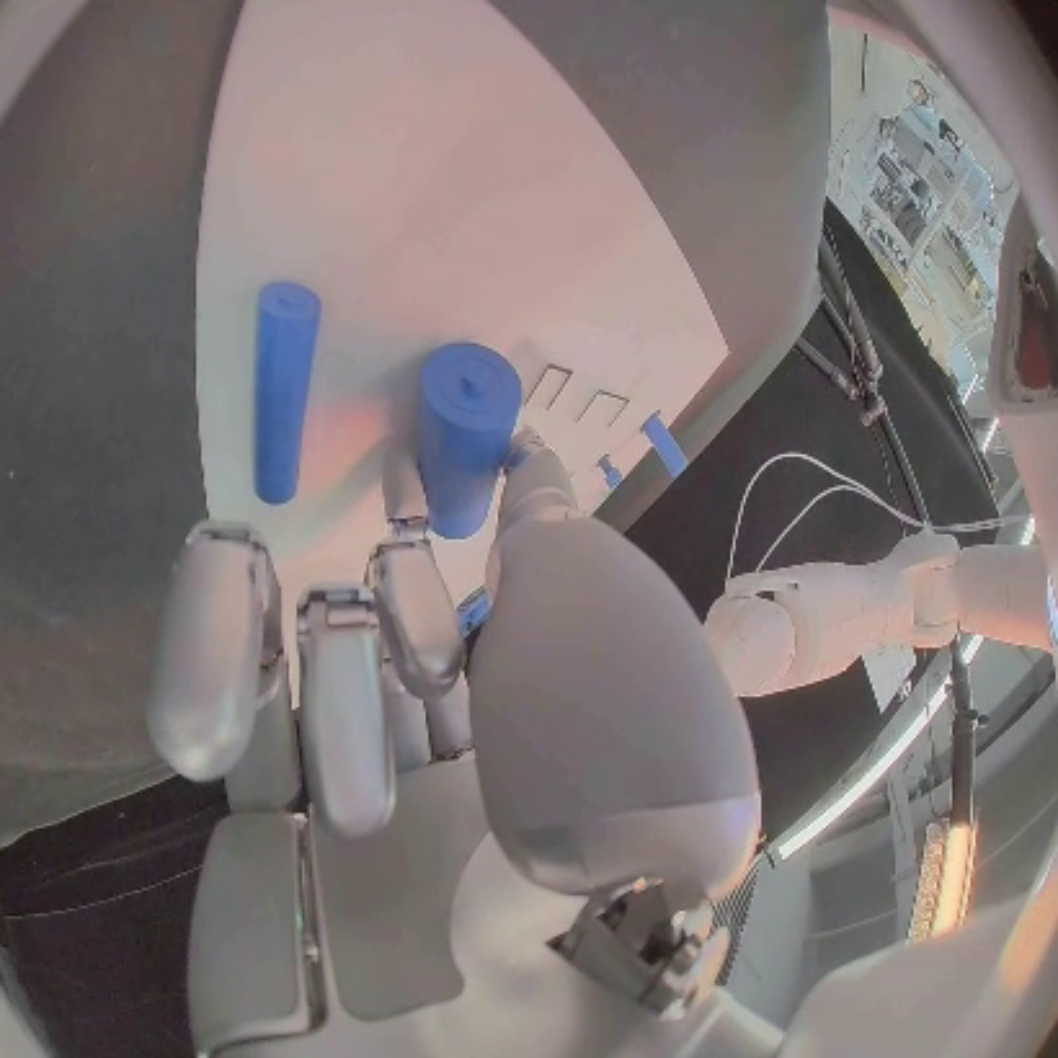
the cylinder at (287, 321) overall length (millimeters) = 49
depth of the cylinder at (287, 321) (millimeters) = 58
